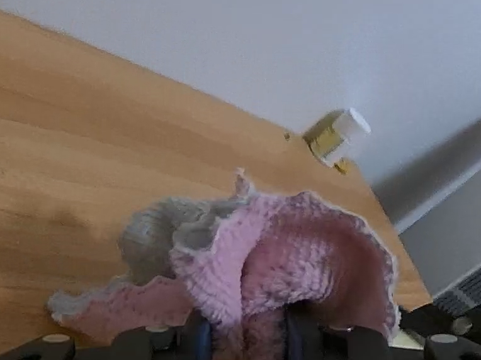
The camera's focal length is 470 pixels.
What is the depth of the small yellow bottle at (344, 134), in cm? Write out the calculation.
True span ≈ 7.6 cm
Endpoints: (317, 158), (363, 118)
Span in pixels = √((363 - 317)² + (158 - 118)²) = 61 px
Depth = focal length · true span / span in pixels = 470 · 7.6 / 61 = 58.6 cm
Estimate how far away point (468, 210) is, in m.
0.68
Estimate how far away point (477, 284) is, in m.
0.64
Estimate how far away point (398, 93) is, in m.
0.59
